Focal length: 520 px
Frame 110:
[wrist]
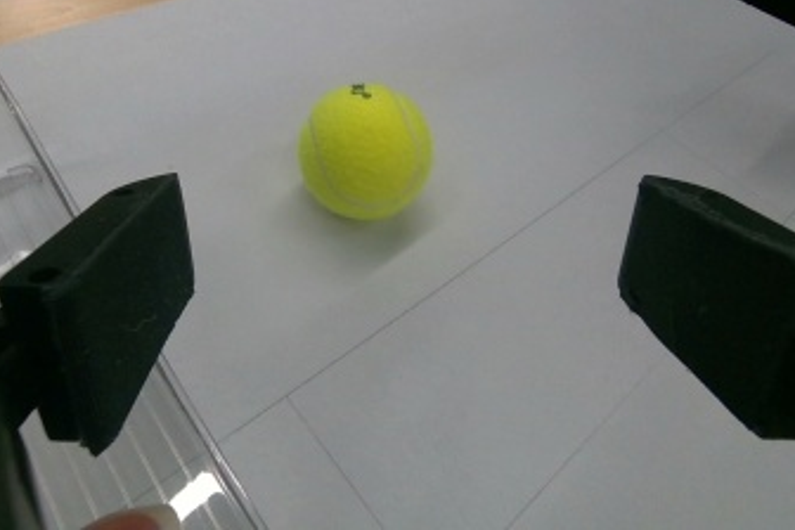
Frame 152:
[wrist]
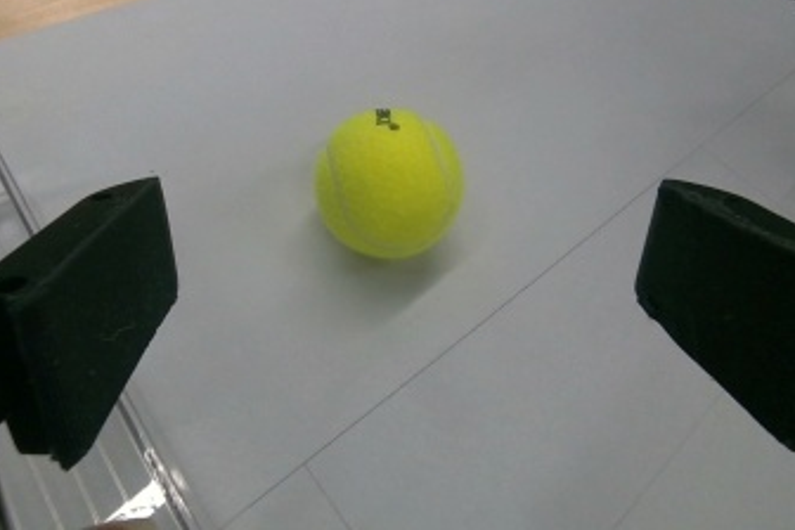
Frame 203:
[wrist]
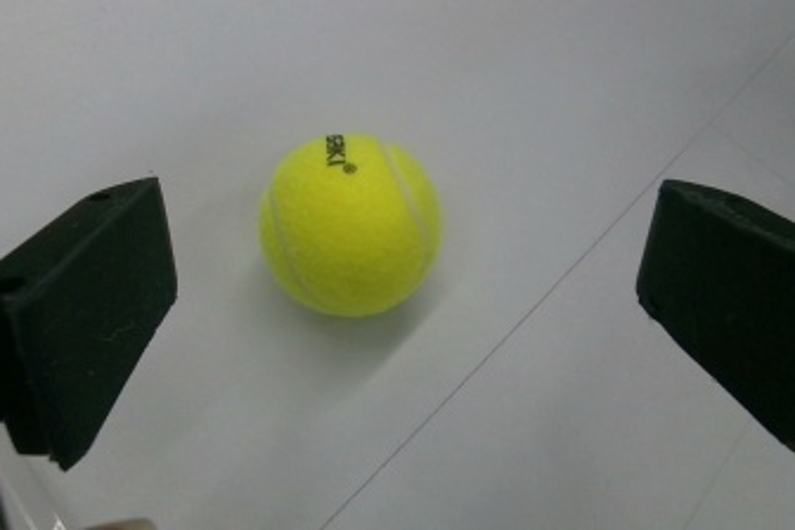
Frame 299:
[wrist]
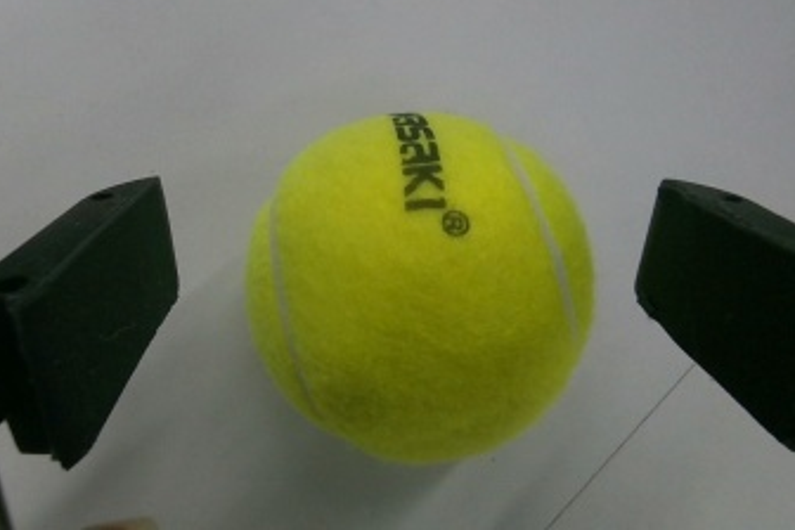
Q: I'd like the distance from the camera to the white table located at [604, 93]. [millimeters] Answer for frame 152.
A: 343
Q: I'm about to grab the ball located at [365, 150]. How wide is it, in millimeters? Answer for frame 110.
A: 62
